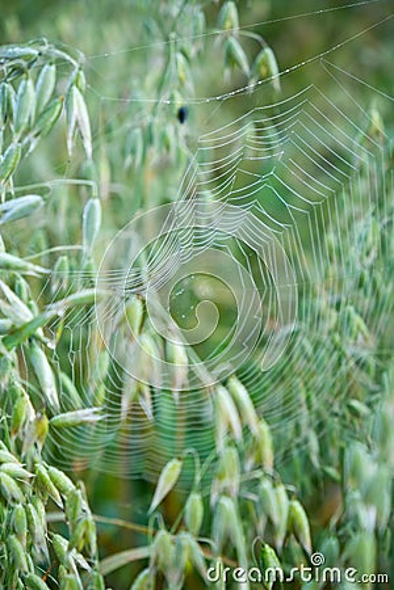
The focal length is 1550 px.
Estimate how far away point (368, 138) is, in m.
0.57
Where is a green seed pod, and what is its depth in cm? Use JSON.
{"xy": [83, 122], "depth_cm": 50.4}
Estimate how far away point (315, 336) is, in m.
0.60
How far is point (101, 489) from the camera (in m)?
0.65
